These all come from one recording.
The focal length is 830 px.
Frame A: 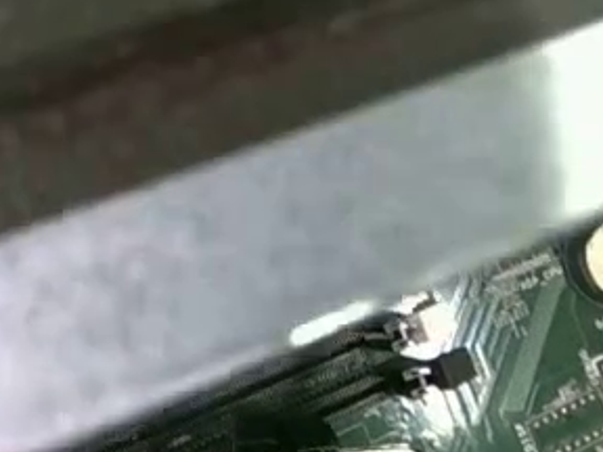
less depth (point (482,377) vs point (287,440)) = Point (287,440).
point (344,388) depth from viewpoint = 18 cm.
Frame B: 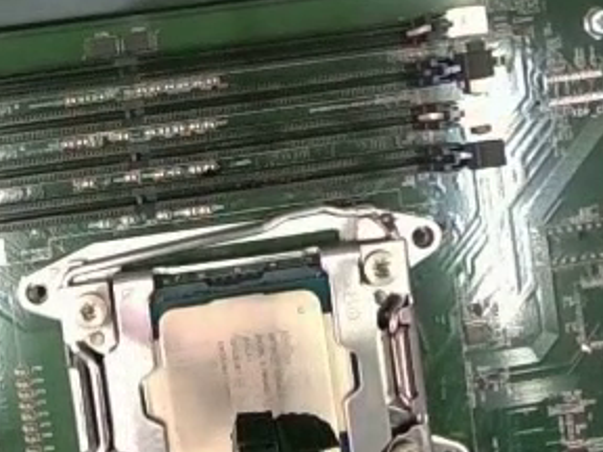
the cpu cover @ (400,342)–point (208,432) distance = 5 cm.
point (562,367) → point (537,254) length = 3 cm.
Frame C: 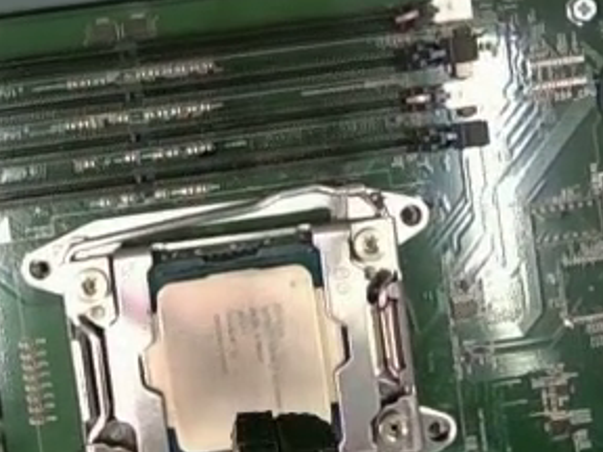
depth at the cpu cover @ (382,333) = 21 cm.
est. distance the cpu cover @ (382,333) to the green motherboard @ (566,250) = 5 cm.
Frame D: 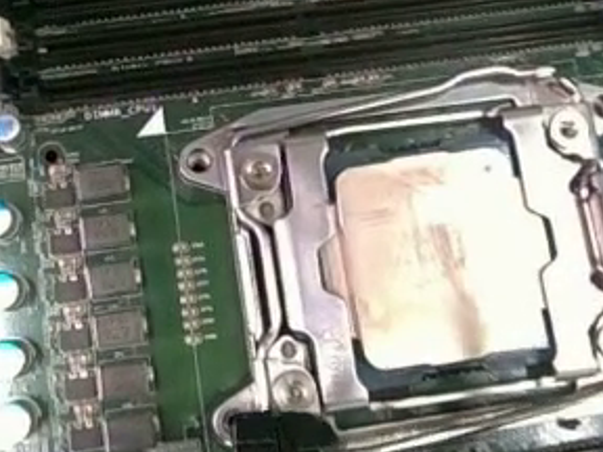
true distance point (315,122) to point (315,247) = 3 cm.
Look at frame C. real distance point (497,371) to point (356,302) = 4 cm.
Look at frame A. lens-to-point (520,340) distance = 19 cm.
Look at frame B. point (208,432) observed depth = 20 cm.
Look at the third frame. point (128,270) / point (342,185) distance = 6 cm.
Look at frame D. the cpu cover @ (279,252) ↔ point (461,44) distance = 6 cm.
